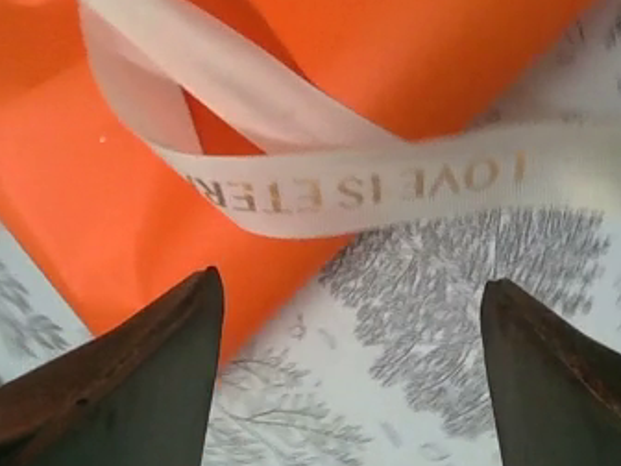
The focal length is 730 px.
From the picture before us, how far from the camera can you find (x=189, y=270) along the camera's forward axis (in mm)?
213

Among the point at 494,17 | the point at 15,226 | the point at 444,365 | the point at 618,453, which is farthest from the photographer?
the point at 15,226

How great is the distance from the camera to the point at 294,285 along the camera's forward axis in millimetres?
216

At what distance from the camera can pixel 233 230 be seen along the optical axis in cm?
20.1

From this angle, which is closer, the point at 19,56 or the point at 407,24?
the point at 407,24

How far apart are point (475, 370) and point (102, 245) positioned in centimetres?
11.8

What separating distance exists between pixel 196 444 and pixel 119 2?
12.3 cm

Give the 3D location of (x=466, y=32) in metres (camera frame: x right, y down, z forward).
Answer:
(0.036, -0.046, 0.162)

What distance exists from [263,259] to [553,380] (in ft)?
0.393

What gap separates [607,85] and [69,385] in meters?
0.147

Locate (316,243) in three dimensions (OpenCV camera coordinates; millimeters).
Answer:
(2, 3, 202)

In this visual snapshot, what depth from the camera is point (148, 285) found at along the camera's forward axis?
222mm

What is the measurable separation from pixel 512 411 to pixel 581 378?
3.0cm

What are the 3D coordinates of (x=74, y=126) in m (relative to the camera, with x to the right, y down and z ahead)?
(-0.069, -0.032, 0.219)

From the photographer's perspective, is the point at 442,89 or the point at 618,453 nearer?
the point at 618,453

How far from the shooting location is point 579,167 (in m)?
0.186

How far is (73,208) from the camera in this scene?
227 millimetres

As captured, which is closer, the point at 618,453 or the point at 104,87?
the point at 618,453

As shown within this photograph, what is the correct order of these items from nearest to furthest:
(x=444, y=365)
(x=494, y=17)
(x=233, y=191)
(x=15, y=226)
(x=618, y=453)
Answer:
1. (x=618, y=453)
2. (x=494, y=17)
3. (x=233, y=191)
4. (x=444, y=365)
5. (x=15, y=226)

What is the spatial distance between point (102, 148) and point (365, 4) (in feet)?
0.305

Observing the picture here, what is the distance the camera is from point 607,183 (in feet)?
0.598

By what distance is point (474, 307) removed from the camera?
210 millimetres

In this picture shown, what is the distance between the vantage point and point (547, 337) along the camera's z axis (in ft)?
0.347
